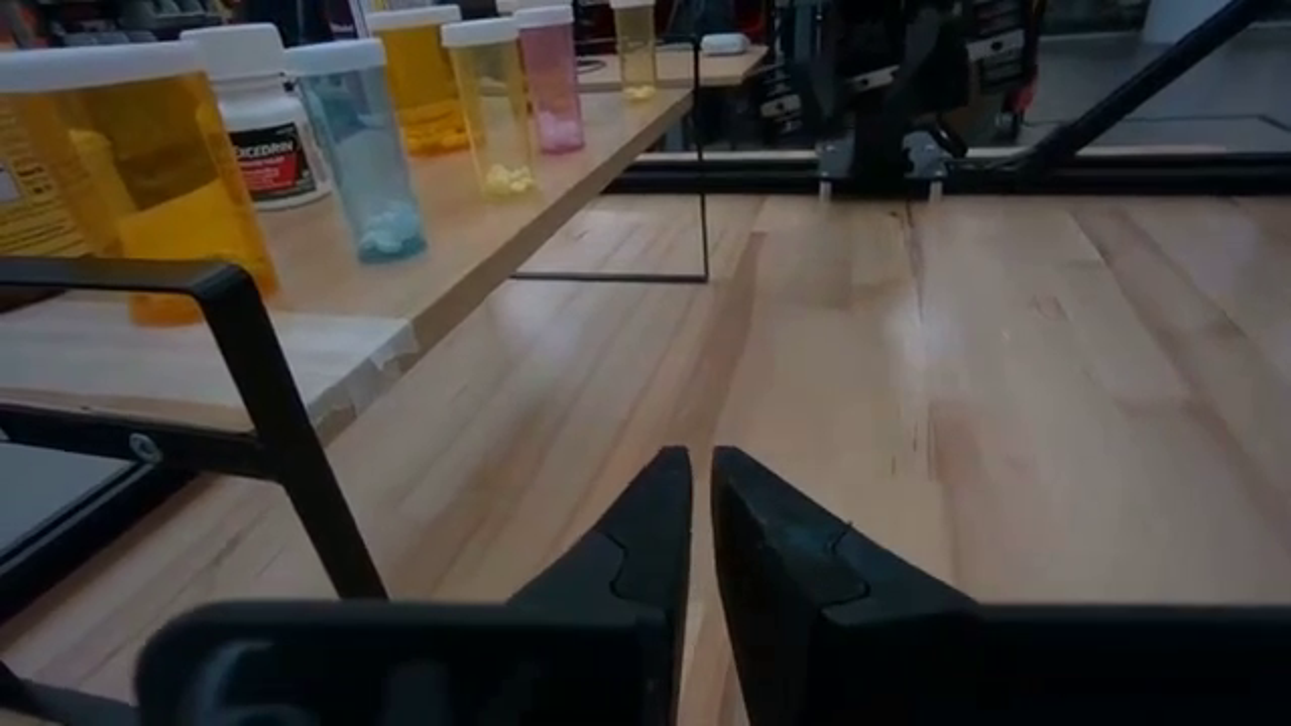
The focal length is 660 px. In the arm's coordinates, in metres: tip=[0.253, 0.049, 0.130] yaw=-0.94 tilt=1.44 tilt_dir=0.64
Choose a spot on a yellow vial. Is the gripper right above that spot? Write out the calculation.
Yellow vial: at (118, 101)
Going straight down, the gripper lands: below the picture
Offset right in the picture ≈ -0.130 m
Offset up in the picture ≈ 0.073 m
Picture right, in the arm's axes = (cos(yaw), sin(yaw)) = (cos(-0.94), sin(-0.94)) = (0.590, -0.808)
Picture up, in the arm's axes = (-sin(yaw), cos(yaw)) = (0.808, 0.590)
Move = offset right × picture right + offset up × picture up = -0.130 × (0.590, -0.808) + 0.073 × (0.808, 0.590) = (-0.018, 0.148) m
Target = tip + move = (0.253, 0.049) + (-0.018, 0.148) = (0.235, 0.197) m
Length of the move = √((-0.018)² + 0.148²) = 0.149 m
Lined up (within 0.02 m)? 0.149 ≥ 0.02, so no
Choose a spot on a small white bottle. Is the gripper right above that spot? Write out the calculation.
Small white bottle: at (239, 49)
Going straight down, the gripper lands: below the picture
Offset right in the picture ≈ -0.160 m
Offset up in the picture ≈ 0.183 m
Picture right, in the arm's axes = (cos(yaw), sin(yaw)) = (cos(-0.94), sin(-0.94)) = (0.590, -0.808)
Picture up, in the arm's axes = (-sin(yaw), cos(yaw)) = (0.808, 0.590)
Move = offset right × picture right + offset up × picture up = -0.160 × (0.590, -0.808) + 0.183 × (0.808, 0.590) = (0.053, 0.237) m
Target = tip + move = (0.253, 0.049) + (0.053, 0.237) = (0.306, 0.286) m
Length of the move = √(0.053² + 0.237²) = 0.243 m
Lined up (within 0.02 m)? 0.243 ≥ 0.02, so no
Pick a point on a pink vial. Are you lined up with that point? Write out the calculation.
Pink vial: at (567, 109)
Going straight down, the gripper lands: below the picture
Offset right in the picture ≈ -0.046 m
Offset up in the picture ≈ 0.243 m
Picture right, in the arm's axes = (cos(yaw), sin(yaw)) = (cos(-0.94), sin(-0.94)) = (0.590, -0.808)
Picture up, in the arm's axes = (-sin(yaw), cos(yaw)) = (0.808, 0.590)
Move = offset right × picture right + offset up × picture up = -0.046 × (0.590, -0.808) + 0.243 × (0.808, 0.590) = (0.169, 0.181) m
Target = tip + move = (0.253, 0.049) + (0.169, 0.181) = (0.422, 0.230) m
Length of the move = √(0.169² + 0.181²) = 0.248 m
Lined up (within 0.02 m)? 0.248 ≥ 0.02, so no
